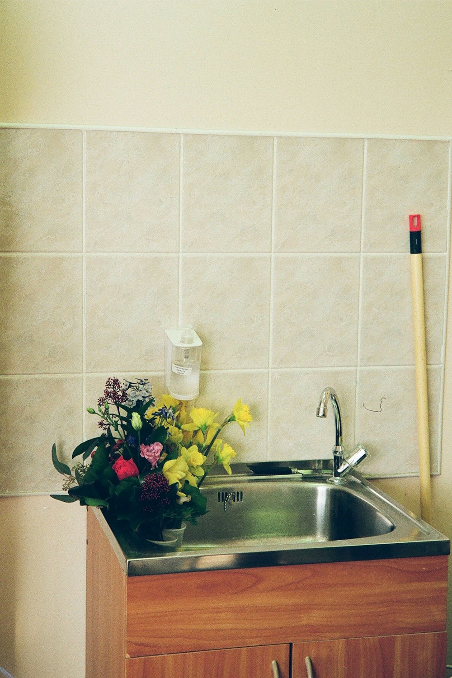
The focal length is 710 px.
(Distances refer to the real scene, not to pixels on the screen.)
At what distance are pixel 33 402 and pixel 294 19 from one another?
105 centimetres

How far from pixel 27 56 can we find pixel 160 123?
12.2 inches

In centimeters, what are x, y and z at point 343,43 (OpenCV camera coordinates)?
(27, -68, 166)

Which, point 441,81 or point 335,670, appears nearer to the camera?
point 335,670

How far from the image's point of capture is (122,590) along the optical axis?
125 centimetres

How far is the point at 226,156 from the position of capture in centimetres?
163

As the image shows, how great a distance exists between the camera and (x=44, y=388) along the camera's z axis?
160 cm

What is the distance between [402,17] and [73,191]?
2.85 feet

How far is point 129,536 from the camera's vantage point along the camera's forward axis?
1340mm

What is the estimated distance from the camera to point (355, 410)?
1.76 metres

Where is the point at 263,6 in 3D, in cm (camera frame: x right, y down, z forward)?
(8, -75, 161)

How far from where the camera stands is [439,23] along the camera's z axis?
1692 millimetres

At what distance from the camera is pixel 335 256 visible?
1709 millimetres

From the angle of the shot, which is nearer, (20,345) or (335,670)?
(335,670)

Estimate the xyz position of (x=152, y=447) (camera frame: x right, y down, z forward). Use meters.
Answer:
(-0.14, 0.21, 1.36)

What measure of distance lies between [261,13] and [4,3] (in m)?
0.56

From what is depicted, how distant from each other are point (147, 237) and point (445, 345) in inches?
30.9

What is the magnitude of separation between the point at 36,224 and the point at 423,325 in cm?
94

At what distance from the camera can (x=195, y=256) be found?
164 centimetres

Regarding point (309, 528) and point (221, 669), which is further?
point (309, 528)

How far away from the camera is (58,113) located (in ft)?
5.09
